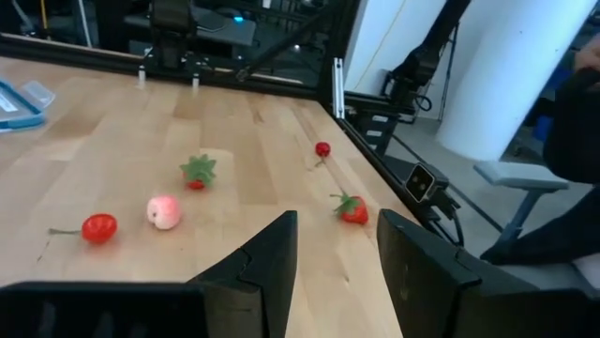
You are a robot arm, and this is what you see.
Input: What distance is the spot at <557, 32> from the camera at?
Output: around 262.1 centimeters
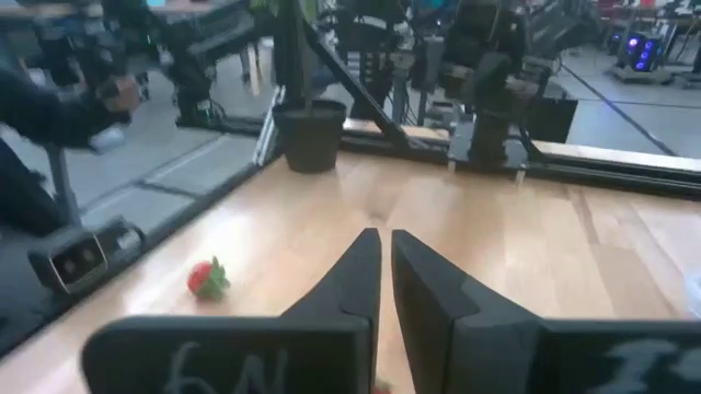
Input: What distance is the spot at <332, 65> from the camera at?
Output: around 60.2 centimeters
